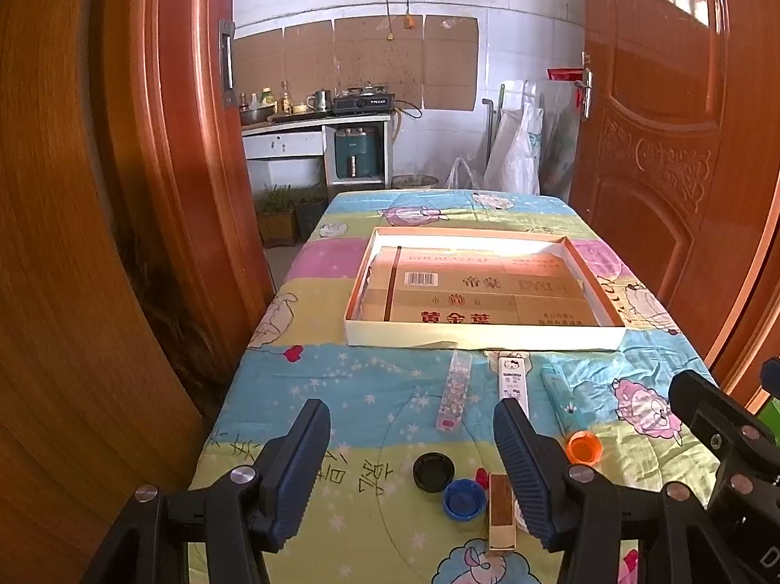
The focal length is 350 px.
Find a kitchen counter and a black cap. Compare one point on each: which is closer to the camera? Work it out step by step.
Kitchen counter: at (315, 123), depth ≈ 151.9 cm
Black cap: at (434, 472), depth ≈ 24.1 cm
Compare the depths: 24.1 < 151.9
Answer: black cap
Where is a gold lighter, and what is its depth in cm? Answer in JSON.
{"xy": [500, 512], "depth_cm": 20.1}
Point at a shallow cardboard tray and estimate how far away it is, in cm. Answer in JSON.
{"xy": [474, 342], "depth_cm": 34.5}
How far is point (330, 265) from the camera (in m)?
0.486
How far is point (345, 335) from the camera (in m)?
0.368
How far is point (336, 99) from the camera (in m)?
1.494
